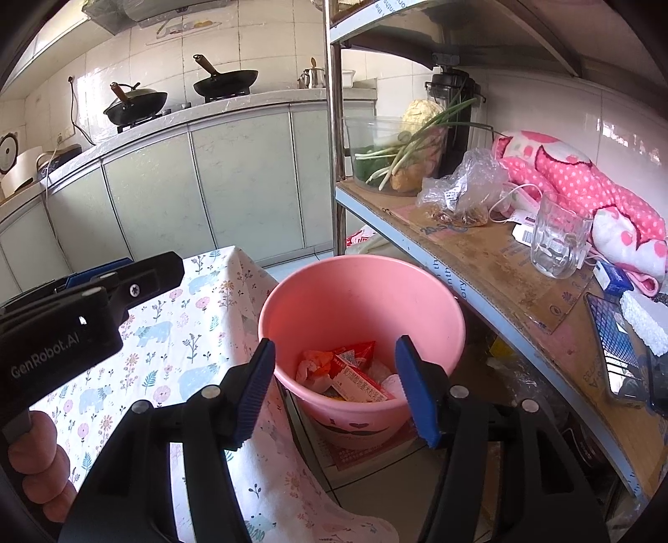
Find the distance between point 308,246 and point 514,216. Use metres.
0.993

Point 308,246 is how far from the camera? Use metres.
1.233

Which has the larger depth value, point 514,216 or point 337,82?
point 337,82

If you measured straight from point 506,412 to point 178,244 with a ruler, what would you get? Use metres.
1.159

What's the distance to point 506,412 from the camera position? Use metres.
0.063

How far into the scene is point 231,139, counting from the camera? Use metres.
0.818

Which is closer to where the photo was taken from, point 178,244 or point 450,121?
point 450,121

